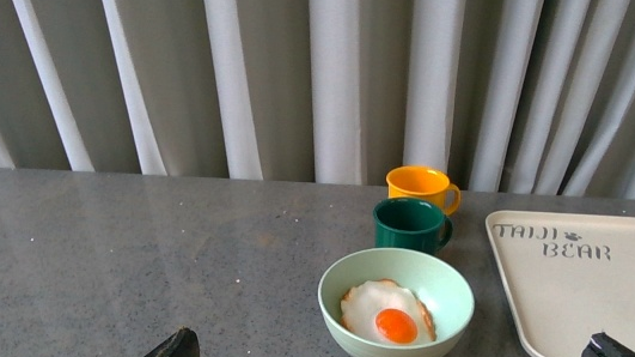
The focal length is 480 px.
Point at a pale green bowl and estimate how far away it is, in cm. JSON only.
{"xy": [438, 285], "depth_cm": 43.7}
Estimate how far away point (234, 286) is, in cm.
49.5
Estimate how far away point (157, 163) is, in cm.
70.2
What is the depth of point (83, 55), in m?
0.647
